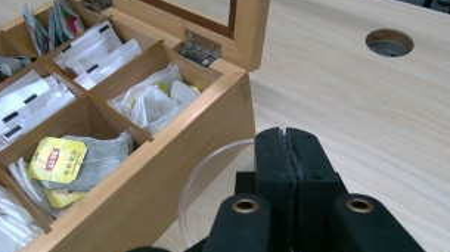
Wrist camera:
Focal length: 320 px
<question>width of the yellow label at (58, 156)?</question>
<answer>3cm</answer>
